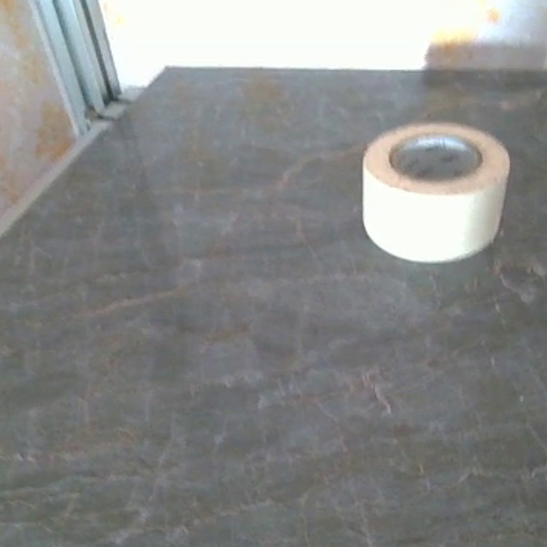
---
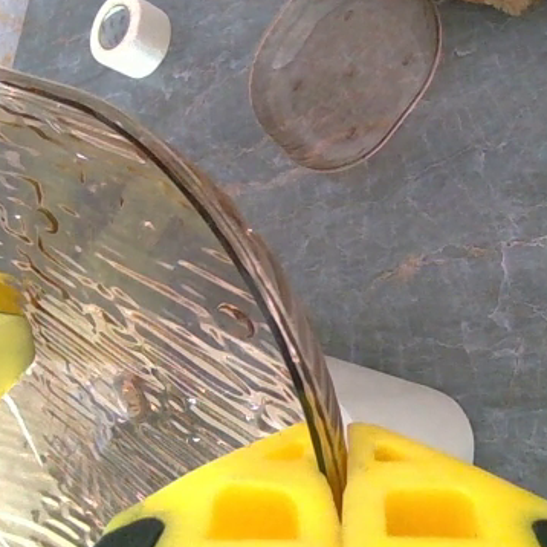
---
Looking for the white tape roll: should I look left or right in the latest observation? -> Left
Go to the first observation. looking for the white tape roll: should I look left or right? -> Right
